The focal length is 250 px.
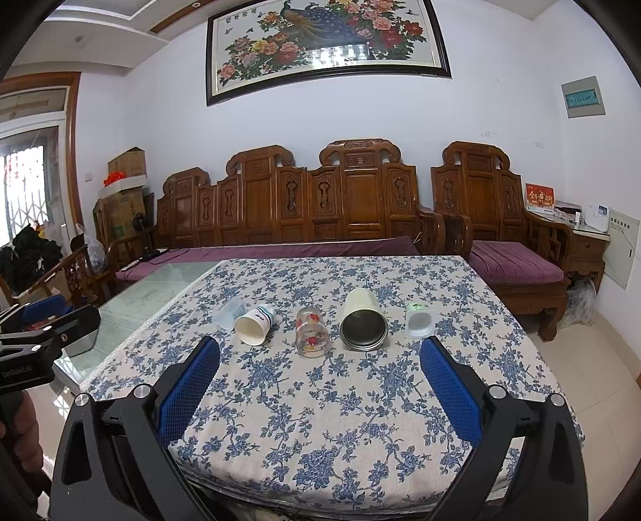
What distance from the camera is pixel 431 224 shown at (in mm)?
1036

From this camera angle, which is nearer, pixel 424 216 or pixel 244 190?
pixel 424 216

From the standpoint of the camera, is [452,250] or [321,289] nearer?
[321,289]

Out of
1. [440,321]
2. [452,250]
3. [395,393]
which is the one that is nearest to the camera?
[395,393]

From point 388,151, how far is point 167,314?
57.31 inches

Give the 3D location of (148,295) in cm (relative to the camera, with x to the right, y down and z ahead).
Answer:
(-64.4, 12.6, 75.9)

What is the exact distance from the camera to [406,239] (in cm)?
138.6

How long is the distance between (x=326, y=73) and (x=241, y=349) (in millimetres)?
1701

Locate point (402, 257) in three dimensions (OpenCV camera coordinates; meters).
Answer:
(0.303, -0.012, 0.879)

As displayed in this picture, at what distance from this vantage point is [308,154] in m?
1.55

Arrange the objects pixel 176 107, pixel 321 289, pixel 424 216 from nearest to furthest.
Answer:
1. pixel 321 289
2. pixel 424 216
3. pixel 176 107

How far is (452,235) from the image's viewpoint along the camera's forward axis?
39.65 inches

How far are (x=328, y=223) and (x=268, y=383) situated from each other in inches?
49.53

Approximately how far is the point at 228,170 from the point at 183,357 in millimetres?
1545

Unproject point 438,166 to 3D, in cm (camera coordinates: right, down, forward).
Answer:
(76.3, -61.8, 140.1)

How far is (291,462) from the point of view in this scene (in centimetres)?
23.8

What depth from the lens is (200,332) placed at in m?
0.53

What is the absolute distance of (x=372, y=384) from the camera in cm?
36.1

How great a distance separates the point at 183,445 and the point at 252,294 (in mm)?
491

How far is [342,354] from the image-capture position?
442 mm

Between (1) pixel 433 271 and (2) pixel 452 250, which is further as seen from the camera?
(2) pixel 452 250

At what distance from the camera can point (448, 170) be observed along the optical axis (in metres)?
1.36

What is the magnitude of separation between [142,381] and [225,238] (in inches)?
57.58
